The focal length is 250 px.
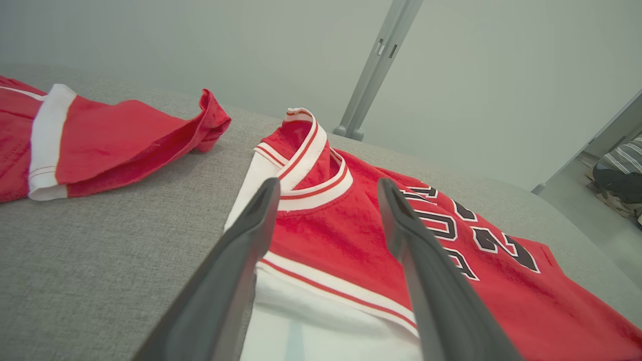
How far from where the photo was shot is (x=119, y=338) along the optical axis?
0.397 ft

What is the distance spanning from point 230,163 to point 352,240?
140 mm

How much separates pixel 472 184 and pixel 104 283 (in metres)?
0.493

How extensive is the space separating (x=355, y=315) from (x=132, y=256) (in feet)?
0.481

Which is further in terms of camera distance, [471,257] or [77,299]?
[471,257]

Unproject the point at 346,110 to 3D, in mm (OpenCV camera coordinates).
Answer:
(67, -166, 648)

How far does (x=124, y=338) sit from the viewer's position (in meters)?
0.122

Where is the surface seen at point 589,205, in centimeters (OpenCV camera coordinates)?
(204.5, 24.9, 177.0)

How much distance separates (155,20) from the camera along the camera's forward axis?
1.534 feet

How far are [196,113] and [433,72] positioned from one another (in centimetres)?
56.7

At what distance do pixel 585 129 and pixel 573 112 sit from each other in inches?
5.01

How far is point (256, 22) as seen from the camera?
49.2cm

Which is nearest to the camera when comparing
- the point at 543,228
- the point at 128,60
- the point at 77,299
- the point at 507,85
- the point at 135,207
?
the point at 77,299

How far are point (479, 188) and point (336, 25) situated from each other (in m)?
0.427

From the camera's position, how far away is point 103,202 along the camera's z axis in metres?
0.170

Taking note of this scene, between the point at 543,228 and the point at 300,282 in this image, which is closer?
the point at 300,282

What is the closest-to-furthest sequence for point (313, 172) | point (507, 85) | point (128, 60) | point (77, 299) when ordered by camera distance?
point (77, 299)
point (313, 172)
point (128, 60)
point (507, 85)

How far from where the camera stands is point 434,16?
529 millimetres

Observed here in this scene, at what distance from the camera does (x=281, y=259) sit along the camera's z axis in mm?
164

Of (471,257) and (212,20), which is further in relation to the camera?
(212,20)

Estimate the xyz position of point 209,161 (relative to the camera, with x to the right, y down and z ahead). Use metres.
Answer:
(-0.108, -0.011, 0.237)

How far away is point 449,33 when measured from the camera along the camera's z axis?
556 mm

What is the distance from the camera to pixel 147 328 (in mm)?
128
